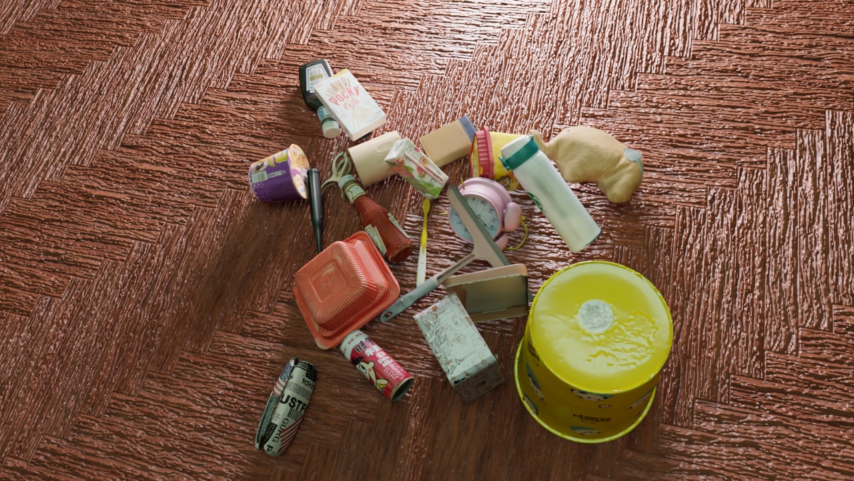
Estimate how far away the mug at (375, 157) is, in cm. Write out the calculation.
Opposite edges: (350, 158), (400, 137)
Real span ≈ 10.9 cm
Apparent span = √((400 − 350)² + (158 − 137)²) = 54 px
Focal length ≈ 610 px
Distance from the camera = focal length × real span / apparent span = 610 × 10.9 / 54 = 123.1 cm
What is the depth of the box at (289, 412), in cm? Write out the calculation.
Opposite edges: (306, 361), (266, 453)
Real span ≈ 17.1 cm
Apparent span = √((306 − 266)² + (453 − 361)²) = 100 px
Distance from the camera = focal length × real span / apparent span = 610 × 17.1 / 100 = 104.3 cm
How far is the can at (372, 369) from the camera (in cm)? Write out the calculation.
Opposite edges: (346, 336), (406, 393)
Real span ≈ 14.2 cm
Apparent span = √((406 − 346)² + (393 − 336)²) = 83 px
Distance from the camera = focal length × real span / apparent span = 610 × 14.2 / 83 = 104.4 cm
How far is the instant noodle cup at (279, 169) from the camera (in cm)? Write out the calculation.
Opposite edges: (249, 168), (310, 168)
Real span ≈ 12.3 cm
Apparent span = 310 − 249 = 61 px
Distance from the camera = focal length × real span / apparent span = 610 × 12.3 / 61 = 123.0 cm
